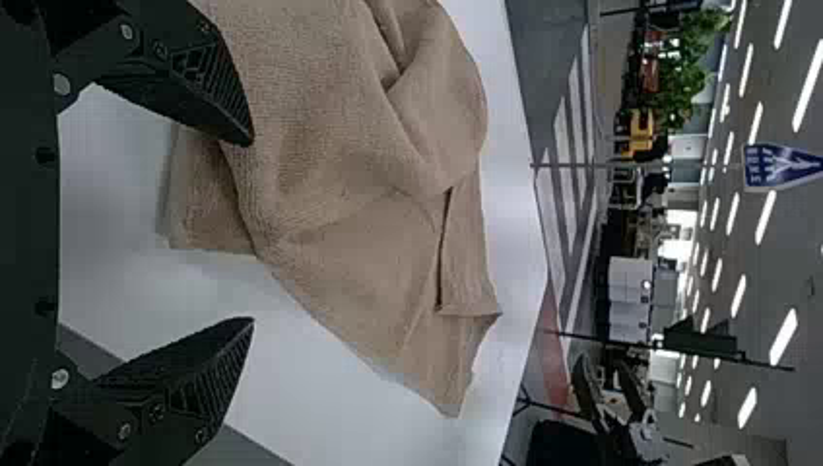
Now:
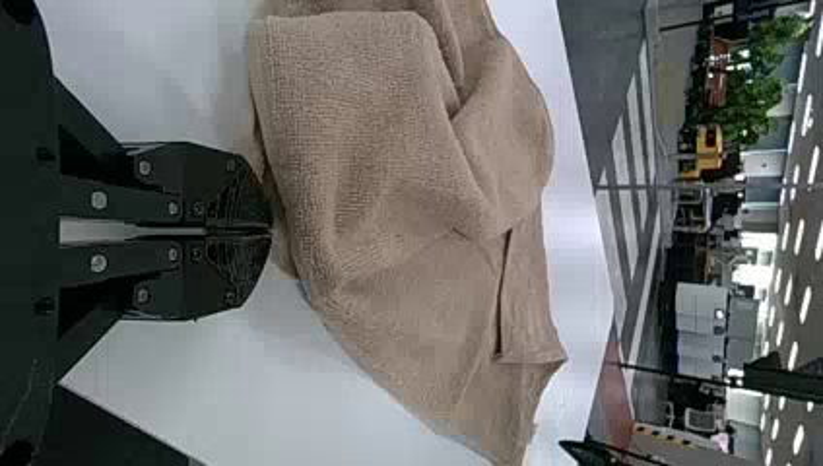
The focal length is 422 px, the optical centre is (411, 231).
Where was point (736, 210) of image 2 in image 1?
[663, 189]
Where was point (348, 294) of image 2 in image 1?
[293, 243]
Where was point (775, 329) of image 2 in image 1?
[692, 297]
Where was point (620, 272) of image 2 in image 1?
[559, 247]
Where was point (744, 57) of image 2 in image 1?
[674, 45]
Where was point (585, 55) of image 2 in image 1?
[530, 35]
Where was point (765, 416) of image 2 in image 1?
[681, 375]
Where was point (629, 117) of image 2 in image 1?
[571, 98]
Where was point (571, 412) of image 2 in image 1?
[507, 366]
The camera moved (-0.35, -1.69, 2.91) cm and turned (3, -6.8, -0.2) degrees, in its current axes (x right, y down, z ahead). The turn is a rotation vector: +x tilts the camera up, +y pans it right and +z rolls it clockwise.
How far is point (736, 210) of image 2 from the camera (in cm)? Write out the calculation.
Same point in image 1: (663, 189)
Lens distortion: small
Without the rotation = (663, 189) rotated by (-3, 6.8, 0.2) degrees = (735, 210)
Parallax in x = 735 - 736 = -1 px, too small to triangulate
Depth by eye ≈ 875.6 cm
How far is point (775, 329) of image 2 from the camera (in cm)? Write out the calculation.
Same point in image 1: (692, 297)
Lens distortion: small
Without the rotation = (692, 297) rotated by (-3, 6.8, 0.2) degrees = (774, 328)
Parallax in x = 774 - 775 = -1 px, too small to triangulate
Depth by eye ≈ 834.7 cm
